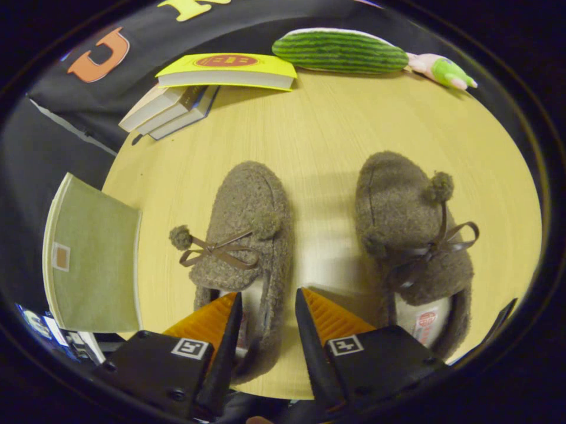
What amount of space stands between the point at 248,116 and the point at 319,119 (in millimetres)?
131

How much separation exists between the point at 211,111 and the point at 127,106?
1.601ft

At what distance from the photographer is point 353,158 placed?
201mm

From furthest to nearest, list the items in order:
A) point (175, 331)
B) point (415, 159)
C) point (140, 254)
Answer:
point (140, 254), point (415, 159), point (175, 331)

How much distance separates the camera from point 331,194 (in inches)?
7.50

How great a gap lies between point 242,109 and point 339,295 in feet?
1.223

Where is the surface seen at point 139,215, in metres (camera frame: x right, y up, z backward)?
(-0.251, -0.007, -0.264)

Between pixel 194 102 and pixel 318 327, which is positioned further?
pixel 194 102

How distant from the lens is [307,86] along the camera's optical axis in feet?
0.990

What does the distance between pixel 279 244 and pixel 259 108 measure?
289 mm

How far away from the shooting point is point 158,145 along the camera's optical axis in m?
0.351

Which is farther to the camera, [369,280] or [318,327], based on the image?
[369,280]

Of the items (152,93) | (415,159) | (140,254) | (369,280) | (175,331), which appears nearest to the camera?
(175,331)

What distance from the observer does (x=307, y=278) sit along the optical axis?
0.538ft

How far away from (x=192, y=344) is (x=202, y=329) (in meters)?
0.023

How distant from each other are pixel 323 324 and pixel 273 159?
20.7 centimetres

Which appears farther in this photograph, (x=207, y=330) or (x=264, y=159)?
(x=264, y=159)

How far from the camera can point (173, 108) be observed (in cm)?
27.9

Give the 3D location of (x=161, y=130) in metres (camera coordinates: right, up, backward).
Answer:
(-0.281, 0.227, -0.342)

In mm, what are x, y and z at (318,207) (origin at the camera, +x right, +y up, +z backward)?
(35, 5, -188)

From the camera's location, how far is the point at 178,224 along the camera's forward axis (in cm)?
22.9

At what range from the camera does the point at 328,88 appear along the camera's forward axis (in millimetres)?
283

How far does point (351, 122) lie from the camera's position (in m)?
0.226
